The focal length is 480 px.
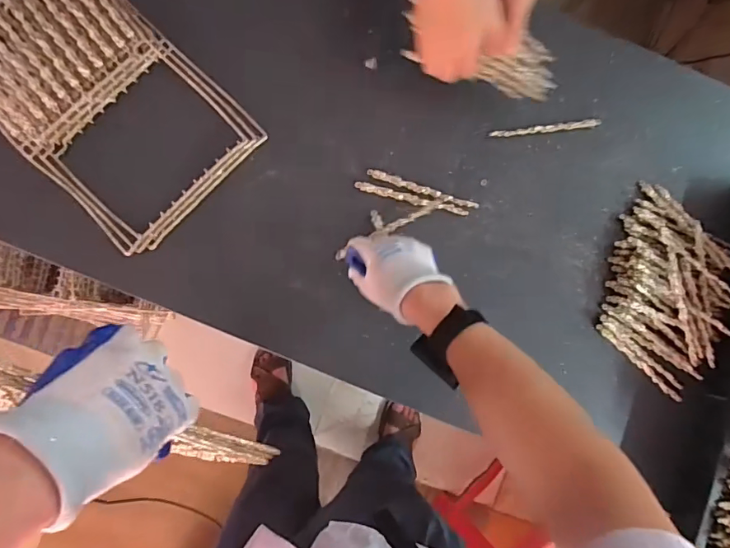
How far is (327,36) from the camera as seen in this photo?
67.0 centimetres

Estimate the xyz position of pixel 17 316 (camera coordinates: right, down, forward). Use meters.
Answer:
(-0.962, 0.120, 1.326)

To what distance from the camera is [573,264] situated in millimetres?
683

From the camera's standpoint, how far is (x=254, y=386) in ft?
4.249

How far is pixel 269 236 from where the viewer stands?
0.647 m

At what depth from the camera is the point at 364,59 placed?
66.1 cm

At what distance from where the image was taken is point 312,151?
662 mm

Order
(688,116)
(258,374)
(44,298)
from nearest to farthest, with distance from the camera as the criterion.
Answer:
(688,116) < (44,298) < (258,374)

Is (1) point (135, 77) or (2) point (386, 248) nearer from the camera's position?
(2) point (386, 248)

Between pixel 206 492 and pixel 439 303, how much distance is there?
0.793 meters

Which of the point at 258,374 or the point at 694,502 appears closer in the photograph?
the point at 694,502

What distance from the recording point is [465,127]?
0.677 metres

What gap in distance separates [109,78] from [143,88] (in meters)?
0.040

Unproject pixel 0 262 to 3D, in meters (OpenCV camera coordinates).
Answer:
(-0.826, -0.025, 1.090)

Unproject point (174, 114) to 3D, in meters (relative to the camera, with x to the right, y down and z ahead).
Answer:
(-0.251, -0.209, 0.640)

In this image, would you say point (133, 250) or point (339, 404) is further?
point (339, 404)

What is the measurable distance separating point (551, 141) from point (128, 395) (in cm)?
63.6

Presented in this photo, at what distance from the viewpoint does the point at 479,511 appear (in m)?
1.314

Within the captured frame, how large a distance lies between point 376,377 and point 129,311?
78.8cm

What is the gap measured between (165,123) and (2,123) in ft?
0.619

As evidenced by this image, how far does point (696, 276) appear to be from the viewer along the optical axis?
0.665 meters

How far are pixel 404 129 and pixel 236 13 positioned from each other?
11.20 inches

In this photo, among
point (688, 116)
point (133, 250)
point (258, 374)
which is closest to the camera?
point (133, 250)
